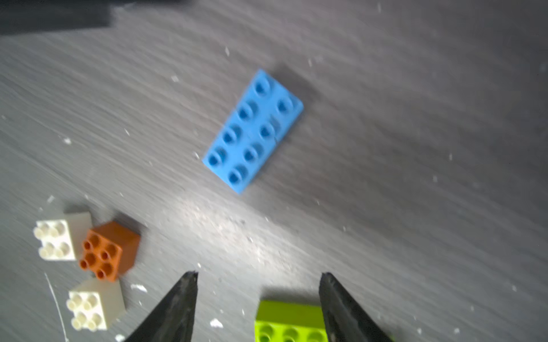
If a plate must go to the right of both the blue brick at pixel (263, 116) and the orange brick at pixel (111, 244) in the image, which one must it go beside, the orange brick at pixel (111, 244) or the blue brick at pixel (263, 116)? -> the blue brick
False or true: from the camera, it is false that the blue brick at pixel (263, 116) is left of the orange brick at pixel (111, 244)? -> true
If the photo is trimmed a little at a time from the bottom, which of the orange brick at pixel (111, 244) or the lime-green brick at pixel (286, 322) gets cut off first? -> the lime-green brick
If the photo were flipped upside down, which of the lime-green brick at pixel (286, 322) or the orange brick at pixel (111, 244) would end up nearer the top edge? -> the lime-green brick
